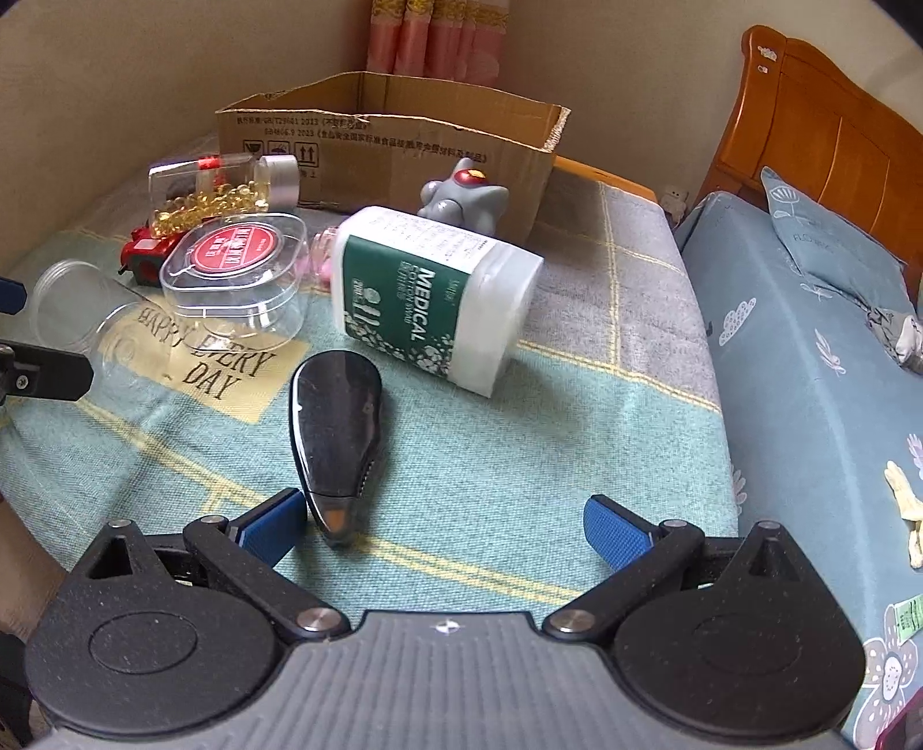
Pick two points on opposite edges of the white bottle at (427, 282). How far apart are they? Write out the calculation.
True span ≈ 6.1 cm
Edges: (402, 359), (447, 225)
Span in pixels = √((447 - 402)² + (359 - 225)²) = 141 px
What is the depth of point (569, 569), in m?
0.148
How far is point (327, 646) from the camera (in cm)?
5.0
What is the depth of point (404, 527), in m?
0.151
